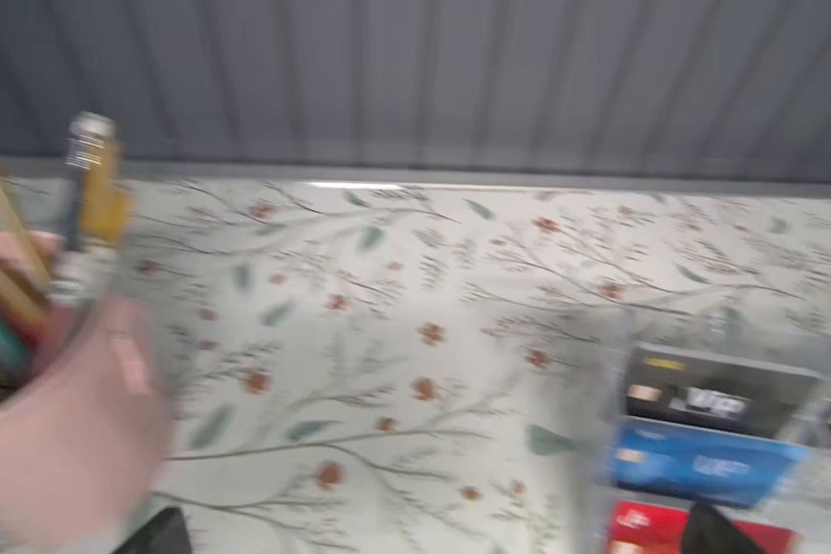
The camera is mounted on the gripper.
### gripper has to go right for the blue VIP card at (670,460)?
yes

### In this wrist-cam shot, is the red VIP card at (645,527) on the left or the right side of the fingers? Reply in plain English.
With respect to the fingers, the red VIP card at (645,527) is located on the right.

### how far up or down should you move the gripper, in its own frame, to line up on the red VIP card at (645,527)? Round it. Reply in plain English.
The gripper's vertical error to the red VIP card at (645,527), expressed in its own frame, is 0.13 metres down.

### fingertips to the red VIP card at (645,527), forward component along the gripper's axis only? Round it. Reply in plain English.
Counting only the direction the gripper points, the red VIP card at (645,527) is ahead of the jaw tips by 0.09 metres.

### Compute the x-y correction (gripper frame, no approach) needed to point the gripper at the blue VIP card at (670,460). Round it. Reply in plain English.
The in-plane displacement from the gripper axis to the blue VIP card at (670,460) amounts to 0.12 metres to the right and 0.11 metres down.

